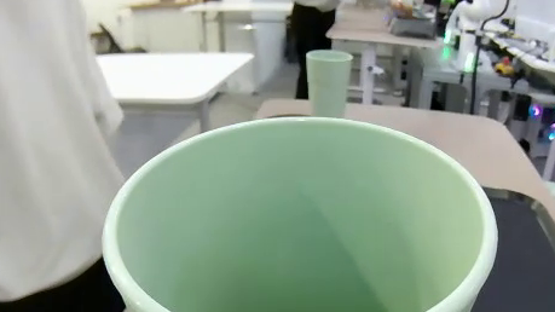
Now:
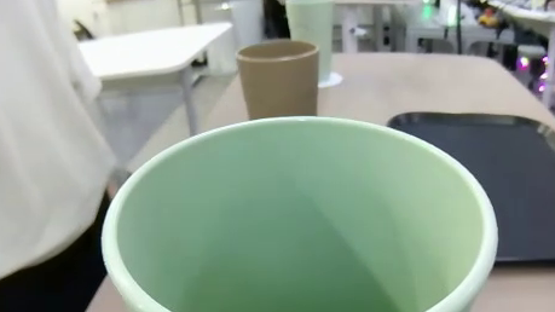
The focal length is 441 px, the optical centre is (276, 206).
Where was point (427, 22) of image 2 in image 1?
[445, 64]
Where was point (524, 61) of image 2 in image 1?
[536, 110]
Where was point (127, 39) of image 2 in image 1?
[150, 58]
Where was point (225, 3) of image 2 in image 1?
[249, 23]
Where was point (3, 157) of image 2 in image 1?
[27, 190]
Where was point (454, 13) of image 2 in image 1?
[471, 60]
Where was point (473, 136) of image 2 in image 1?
hidden
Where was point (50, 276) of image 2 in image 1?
[61, 299]
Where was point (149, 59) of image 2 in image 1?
[169, 86]
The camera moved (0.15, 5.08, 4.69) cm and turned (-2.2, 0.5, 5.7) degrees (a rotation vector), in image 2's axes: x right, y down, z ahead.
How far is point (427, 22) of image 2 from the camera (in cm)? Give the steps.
Match in image 1: (445, 64)
Lens distortion: too large to triangulate
Depth by eye ≈ 205.5 cm
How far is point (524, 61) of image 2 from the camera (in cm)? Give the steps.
Match in image 1: (536, 110)
Lens distortion: too large to triangulate
Depth by eye ≈ 269.6 cm
